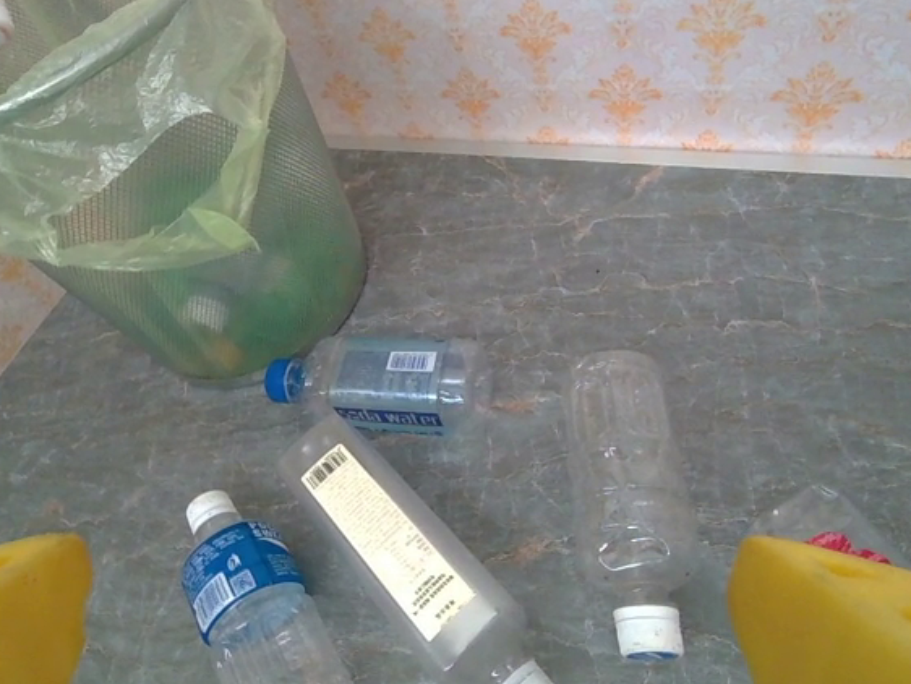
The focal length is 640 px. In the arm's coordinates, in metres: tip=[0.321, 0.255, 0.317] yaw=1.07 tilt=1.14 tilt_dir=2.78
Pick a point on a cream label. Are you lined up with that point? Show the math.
Cream label: pixel (404, 553)
Where the gripper would land if it went straight down: below the picture
Offset right in the picture ≈ -0.078 m
Offset up in the picture ≈ 0.086 m
Picture right, in the arm's axes = (cos(yaw), sin(yaw)) = (cos(1.07), sin(1.07)) = (0.480, 0.877)
Picture up, in the arm's axes = (-sin(yaw), cos(yaw)) = (-0.877, 0.480)
Move = offset right * picture right + offset up * picture up = -0.078 * (0.480, 0.877) + 0.086 * (-0.877, 0.480) = (-0.113, -0.027) m
Target = tip + move = (0.321, 0.255) + (-0.113, -0.027) = (0.208, 0.228) m
Distance to move = sqrt((-0.113)^2 + (-0.027)^2) = 0.116 m
Lined up (within 0.02 m)? 0.116 >= 0.02, so no
